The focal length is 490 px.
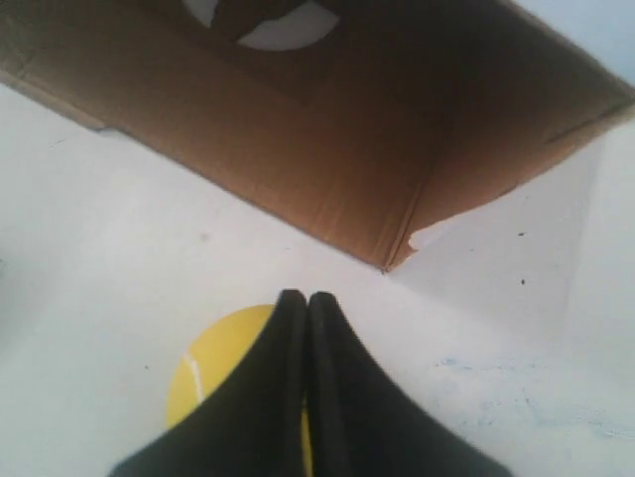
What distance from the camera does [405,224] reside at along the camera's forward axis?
0.737 feet

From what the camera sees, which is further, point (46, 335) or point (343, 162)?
point (343, 162)

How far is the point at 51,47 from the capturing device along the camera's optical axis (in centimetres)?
22.8

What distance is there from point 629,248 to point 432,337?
11.9 cm

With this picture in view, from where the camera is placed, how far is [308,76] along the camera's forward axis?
0.249 metres

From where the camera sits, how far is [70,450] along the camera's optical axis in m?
0.168

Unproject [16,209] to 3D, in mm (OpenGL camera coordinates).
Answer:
(-120, 3, -199)

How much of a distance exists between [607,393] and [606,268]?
59 mm

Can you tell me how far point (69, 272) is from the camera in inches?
7.57

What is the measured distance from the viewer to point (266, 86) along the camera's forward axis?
9.47 inches

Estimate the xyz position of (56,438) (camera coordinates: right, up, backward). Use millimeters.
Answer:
(-89, -76, -169)

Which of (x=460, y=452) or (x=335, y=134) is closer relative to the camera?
(x=460, y=452)

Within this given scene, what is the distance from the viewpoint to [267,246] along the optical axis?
21.2cm

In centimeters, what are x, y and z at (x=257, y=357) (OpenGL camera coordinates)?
(-1.1, -2.7, -9.5)

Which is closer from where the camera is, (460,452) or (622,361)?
(460,452)

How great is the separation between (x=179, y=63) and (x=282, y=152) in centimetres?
6.7

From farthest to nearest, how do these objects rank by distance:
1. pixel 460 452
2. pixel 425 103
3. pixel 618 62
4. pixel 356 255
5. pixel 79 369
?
pixel 618 62 → pixel 425 103 → pixel 356 255 → pixel 79 369 → pixel 460 452

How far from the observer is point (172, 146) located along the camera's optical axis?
0.720ft

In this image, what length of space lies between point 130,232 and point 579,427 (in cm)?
20.3

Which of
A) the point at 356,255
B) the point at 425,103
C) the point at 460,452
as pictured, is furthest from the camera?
the point at 425,103

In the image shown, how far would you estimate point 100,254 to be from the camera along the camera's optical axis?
19.8cm

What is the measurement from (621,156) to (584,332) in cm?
10.9
